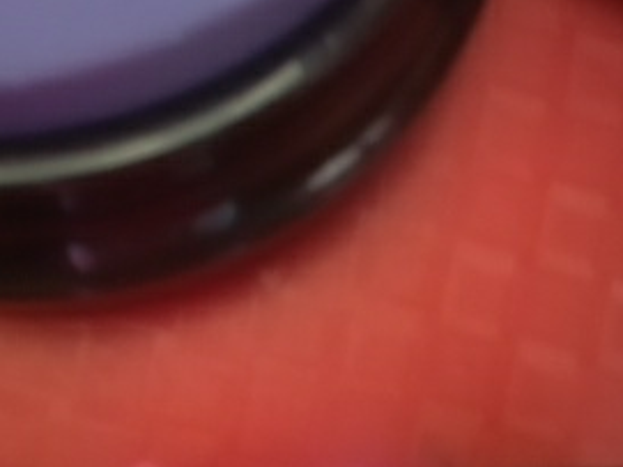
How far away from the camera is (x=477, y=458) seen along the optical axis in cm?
7.3

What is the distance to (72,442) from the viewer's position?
0.068 meters

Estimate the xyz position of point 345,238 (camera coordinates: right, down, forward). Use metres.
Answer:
(0.003, 0.000, 0.076)

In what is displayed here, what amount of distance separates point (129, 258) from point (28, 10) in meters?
0.024

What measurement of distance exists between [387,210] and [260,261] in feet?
0.045

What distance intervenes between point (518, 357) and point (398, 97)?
28 millimetres

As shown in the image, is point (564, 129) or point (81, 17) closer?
point (81, 17)

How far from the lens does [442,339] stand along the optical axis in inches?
2.95

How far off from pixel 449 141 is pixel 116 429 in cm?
4.4

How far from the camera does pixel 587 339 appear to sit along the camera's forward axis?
0.077 m

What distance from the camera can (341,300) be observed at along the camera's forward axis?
74mm

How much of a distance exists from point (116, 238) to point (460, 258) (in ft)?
0.115

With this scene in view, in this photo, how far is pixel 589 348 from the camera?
0.251 ft

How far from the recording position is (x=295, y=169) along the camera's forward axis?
0.062m

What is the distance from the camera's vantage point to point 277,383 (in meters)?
0.072

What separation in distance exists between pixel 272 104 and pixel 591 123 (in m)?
0.043

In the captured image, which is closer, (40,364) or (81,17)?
(81,17)

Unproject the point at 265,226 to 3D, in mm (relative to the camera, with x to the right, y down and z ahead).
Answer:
(-4, -1, 65)

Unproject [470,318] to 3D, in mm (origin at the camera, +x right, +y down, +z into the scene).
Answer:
(16, 8, 76)

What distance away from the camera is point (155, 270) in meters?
0.064
